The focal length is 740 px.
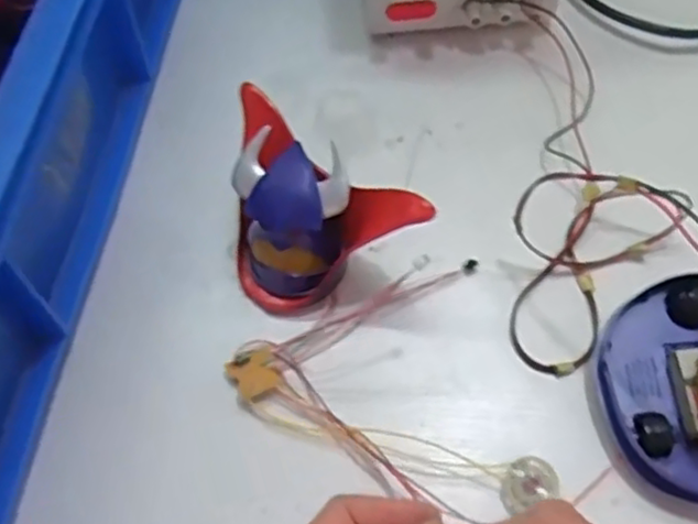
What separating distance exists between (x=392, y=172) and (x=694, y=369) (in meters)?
0.202

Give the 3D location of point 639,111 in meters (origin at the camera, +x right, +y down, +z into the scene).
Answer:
(0.187, -0.097, 0.479)

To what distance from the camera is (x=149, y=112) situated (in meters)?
0.471

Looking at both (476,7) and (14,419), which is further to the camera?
(476,7)

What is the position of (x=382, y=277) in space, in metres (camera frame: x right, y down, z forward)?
(0.019, 0.009, 0.420)

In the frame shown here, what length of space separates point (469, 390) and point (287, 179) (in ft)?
0.476

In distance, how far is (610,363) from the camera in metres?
0.369

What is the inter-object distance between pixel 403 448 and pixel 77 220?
8.47 inches

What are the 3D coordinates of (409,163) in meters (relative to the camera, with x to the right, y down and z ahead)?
(0.037, -0.061, 0.460)

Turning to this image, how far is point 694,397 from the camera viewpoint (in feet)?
1.154

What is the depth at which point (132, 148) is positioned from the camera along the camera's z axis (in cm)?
46.0

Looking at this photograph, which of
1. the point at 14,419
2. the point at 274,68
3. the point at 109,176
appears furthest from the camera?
the point at 274,68

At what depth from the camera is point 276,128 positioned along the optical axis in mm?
391

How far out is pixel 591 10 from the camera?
0.506m

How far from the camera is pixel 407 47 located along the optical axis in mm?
504

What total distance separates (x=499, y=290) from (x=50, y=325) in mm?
240

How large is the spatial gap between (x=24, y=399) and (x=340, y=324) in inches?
6.60

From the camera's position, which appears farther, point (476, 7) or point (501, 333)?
point (476, 7)

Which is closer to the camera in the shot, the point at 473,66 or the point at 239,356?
the point at 239,356

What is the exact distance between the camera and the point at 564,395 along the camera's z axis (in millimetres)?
385

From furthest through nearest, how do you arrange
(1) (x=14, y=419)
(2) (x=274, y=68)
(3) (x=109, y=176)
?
1. (2) (x=274, y=68)
2. (3) (x=109, y=176)
3. (1) (x=14, y=419)

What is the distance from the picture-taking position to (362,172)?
457 millimetres

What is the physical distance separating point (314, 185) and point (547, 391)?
0.162m
